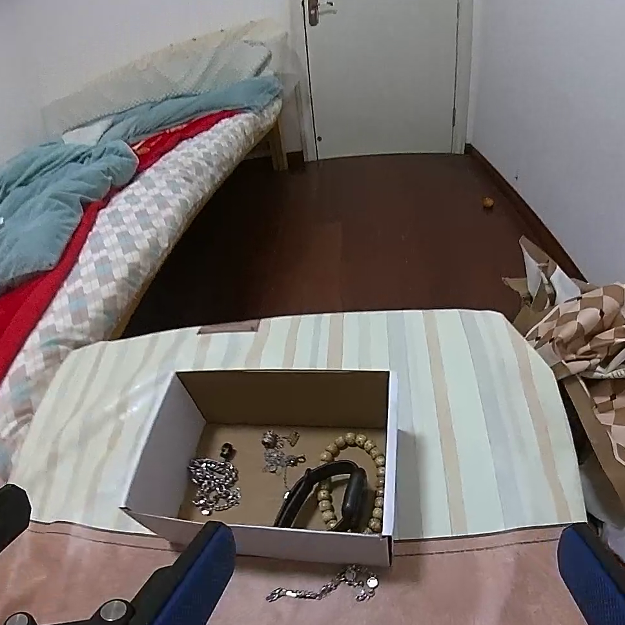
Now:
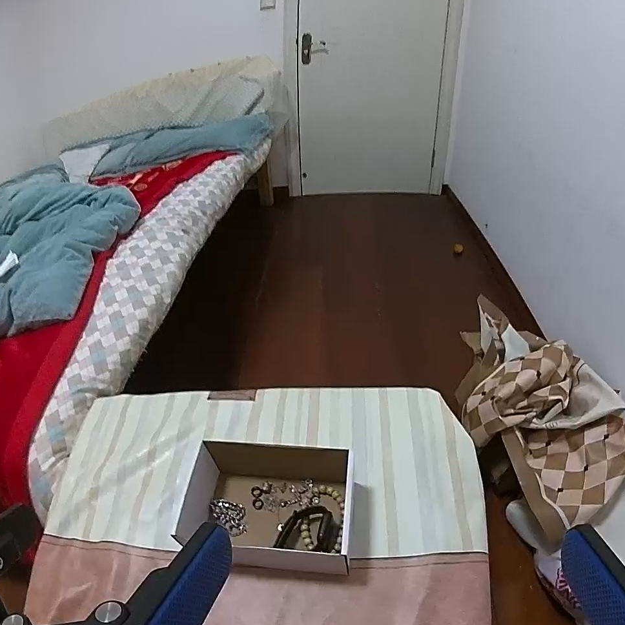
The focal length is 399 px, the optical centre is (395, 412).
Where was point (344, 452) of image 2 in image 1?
[382, 376]
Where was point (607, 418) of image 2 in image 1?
out of view
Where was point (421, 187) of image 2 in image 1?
[443, 147]
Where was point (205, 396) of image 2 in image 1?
[195, 331]
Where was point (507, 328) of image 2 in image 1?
[555, 271]
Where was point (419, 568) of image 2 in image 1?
[497, 551]
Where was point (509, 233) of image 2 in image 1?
[543, 181]
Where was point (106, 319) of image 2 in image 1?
[91, 266]
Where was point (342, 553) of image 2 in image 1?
[384, 532]
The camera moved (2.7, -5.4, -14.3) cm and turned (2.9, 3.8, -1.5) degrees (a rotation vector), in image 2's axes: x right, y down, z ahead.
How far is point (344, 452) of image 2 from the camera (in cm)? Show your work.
In image 1: (382, 376)
Lens distortion: small
Corrected for the turn = (382, 376) rotated by (-2.9, -3.8, 1.5) degrees = (356, 396)
Shift in y = 396 - 452 = -56 px
Pixels from centre = 396 - 412 = -16 px
Depth = (focal length · move down - pixels from centre · move ahead) / shift = (399 · (-5.4) - (-16) · (-14.3)) / (-56) = (-2154.6 - 228.8) / (-56) = -2383.4 / (-56) = 42.6 cm
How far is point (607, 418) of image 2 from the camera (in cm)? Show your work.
In image 1: out of view, so can't triangulate
Estimated depth ≈ 76.3 cm
